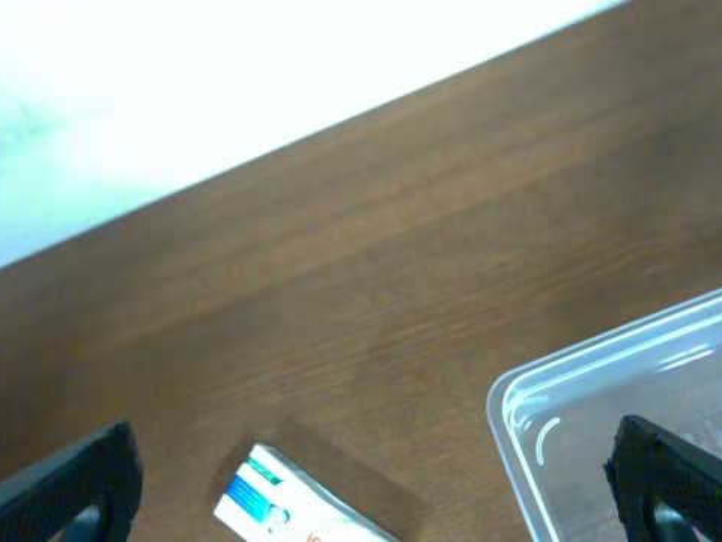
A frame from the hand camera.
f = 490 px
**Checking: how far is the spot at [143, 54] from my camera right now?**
About 38.0 centimeters

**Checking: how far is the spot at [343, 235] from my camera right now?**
About 42.0 centimeters

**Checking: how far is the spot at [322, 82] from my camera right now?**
About 43.6 centimeters

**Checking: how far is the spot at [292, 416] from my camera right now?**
About 36.4 centimeters

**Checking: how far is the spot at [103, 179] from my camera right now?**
About 47.2 centimeters

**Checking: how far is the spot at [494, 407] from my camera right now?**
About 24.5 centimeters

